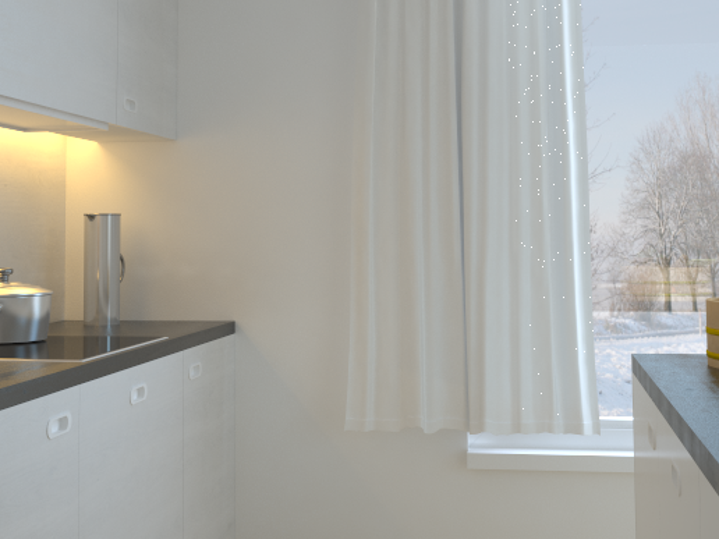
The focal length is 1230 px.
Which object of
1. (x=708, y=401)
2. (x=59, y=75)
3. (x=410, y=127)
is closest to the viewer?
(x=708, y=401)

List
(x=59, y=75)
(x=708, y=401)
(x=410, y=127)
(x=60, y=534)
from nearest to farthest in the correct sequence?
(x=708, y=401) → (x=60, y=534) → (x=59, y=75) → (x=410, y=127)

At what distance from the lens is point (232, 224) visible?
161 inches

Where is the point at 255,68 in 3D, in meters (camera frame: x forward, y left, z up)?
(4.06, 0.35, 0.67)

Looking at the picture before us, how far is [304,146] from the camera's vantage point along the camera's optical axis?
13.3ft

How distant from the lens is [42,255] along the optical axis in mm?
3979

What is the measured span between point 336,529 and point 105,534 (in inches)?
51.4

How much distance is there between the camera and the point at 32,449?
2465 millimetres

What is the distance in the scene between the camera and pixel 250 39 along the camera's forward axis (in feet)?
13.3

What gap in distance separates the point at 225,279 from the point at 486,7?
123 cm

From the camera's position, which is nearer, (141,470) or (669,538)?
(669,538)

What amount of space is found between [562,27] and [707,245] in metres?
0.84

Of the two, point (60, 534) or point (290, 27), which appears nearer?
point (60, 534)

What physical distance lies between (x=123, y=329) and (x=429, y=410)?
3.21ft

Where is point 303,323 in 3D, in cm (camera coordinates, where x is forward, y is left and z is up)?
(406, 18, -17)

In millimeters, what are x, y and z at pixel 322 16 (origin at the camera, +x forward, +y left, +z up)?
(4025, 122, 839)

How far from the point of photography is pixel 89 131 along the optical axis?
373 centimetres

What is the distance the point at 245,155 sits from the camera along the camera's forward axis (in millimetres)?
4074

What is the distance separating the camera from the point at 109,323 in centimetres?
394

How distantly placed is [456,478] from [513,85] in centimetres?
126

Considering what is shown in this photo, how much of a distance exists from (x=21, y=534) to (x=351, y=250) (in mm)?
1765

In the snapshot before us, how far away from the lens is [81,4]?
3.22 meters

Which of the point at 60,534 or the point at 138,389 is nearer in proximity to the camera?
the point at 60,534
